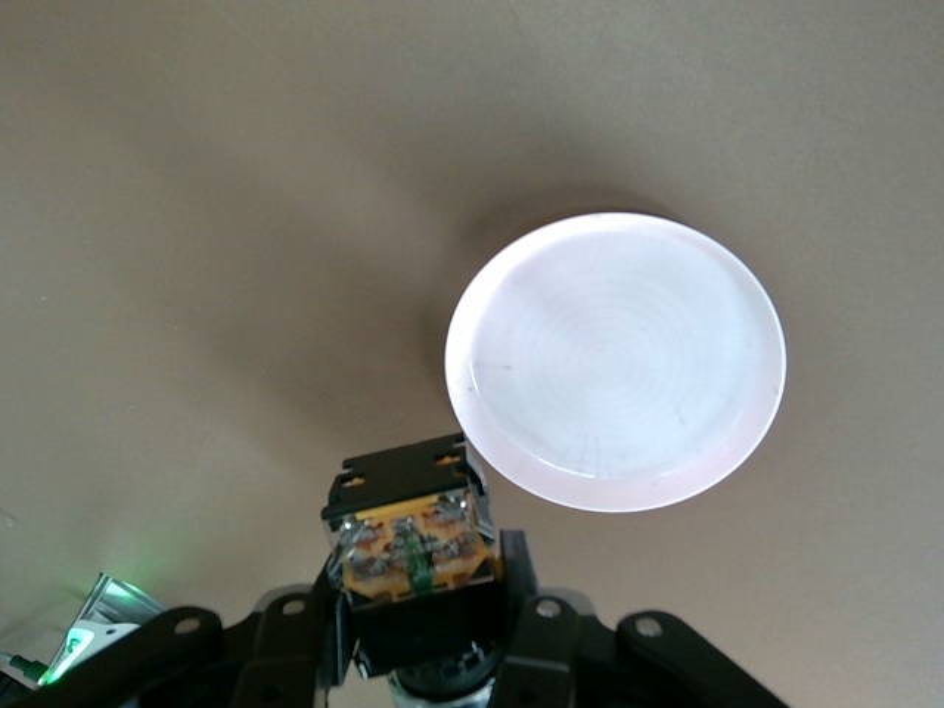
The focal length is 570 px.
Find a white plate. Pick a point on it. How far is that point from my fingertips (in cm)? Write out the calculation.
Where the fingertips would meet: at (438, 564), depth ≈ 16.4 cm
White plate: at (617, 353), depth ≈ 32.8 cm
Ahead = object depth − fingertip depth = 32.8 − 16.4 = 16.4 cm
Right of the fingertips ≈ 9.2 cm
Down from the fingertips ≈ -6.2 cm
Distance = √(ahead² + right² + down²) = √(16.4² + 9.2² + (-6.2)²) = 19.8 cm
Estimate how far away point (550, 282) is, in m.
0.316
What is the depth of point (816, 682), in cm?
40.6
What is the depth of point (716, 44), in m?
0.259
